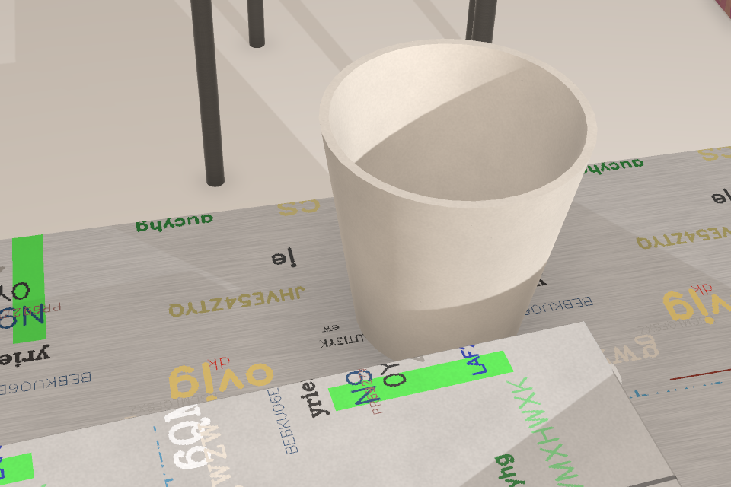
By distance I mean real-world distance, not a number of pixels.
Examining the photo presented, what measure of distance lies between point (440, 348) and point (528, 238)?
2.23 inches

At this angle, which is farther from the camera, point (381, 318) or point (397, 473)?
point (381, 318)

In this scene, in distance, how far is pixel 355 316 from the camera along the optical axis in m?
0.402

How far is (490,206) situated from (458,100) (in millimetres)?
81

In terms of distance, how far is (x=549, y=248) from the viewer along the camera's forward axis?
360 mm

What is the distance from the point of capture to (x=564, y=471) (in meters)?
0.277

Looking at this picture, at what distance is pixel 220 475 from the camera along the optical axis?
273 mm

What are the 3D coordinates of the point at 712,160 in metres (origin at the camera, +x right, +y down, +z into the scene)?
(0.144, -0.035, 0.476)

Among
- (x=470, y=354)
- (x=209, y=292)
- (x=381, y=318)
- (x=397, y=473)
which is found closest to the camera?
(x=397, y=473)

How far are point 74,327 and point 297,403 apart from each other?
5.44 inches

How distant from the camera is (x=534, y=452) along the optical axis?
0.921 feet

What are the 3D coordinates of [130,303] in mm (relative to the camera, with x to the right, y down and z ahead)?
(-84, 21, 408)

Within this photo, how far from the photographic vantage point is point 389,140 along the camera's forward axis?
0.394 metres

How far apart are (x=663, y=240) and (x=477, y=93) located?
10.5 cm

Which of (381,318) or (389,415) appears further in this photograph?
(381,318)

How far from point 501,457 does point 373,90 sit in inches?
5.76

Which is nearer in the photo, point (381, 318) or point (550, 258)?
point (381, 318)

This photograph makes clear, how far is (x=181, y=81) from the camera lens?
1.940 meters

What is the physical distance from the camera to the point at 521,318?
0.388 metres

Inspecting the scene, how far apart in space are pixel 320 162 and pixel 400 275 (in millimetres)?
1451

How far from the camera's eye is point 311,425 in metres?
0.285

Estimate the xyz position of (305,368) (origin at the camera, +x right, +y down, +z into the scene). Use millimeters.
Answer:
(-20, 43, 388)

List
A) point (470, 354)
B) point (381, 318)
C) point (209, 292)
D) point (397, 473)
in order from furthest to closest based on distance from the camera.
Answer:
point (209, 292) > point (381, 318) > point (470, 354) > point (397, 473)
